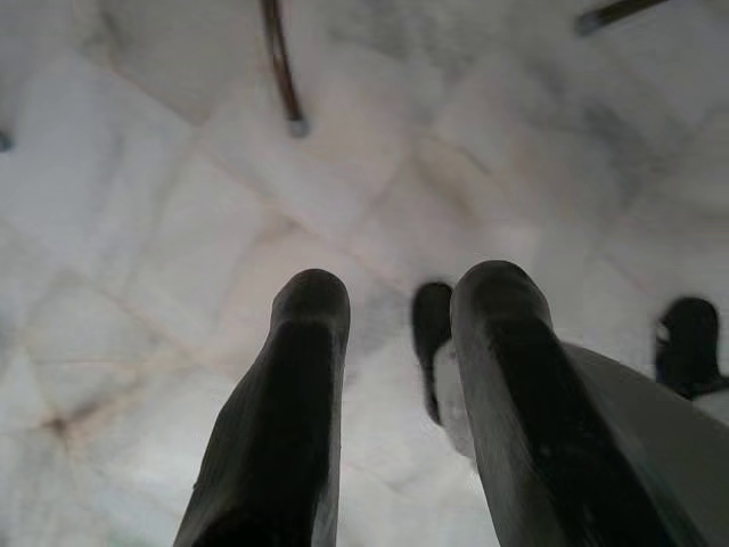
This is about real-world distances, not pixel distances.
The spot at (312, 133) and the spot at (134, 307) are 0.335 metres apart.
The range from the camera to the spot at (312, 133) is 0.603 metres.
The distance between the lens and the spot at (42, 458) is 0.648 metres.
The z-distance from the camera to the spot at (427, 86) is 0.592 metres.
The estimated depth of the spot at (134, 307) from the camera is 0.633 metres.
